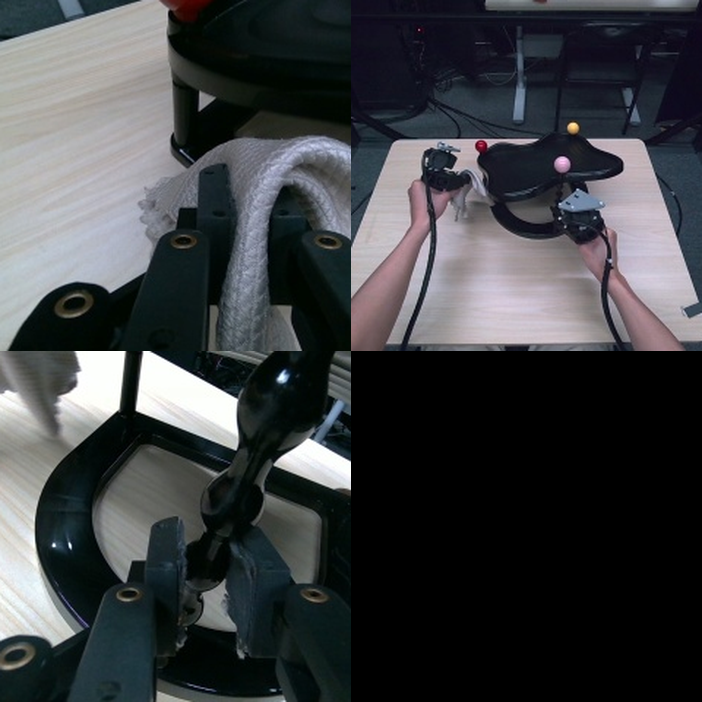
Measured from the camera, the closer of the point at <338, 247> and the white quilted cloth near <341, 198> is the point at <338, 247>.
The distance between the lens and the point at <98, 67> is 0.293 meters.
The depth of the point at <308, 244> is 0.069 meters.
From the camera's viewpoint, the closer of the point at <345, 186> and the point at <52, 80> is the point at <345, 186>.
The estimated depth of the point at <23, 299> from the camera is 0.210 meters.
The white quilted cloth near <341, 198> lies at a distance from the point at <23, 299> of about 0.198 meters.
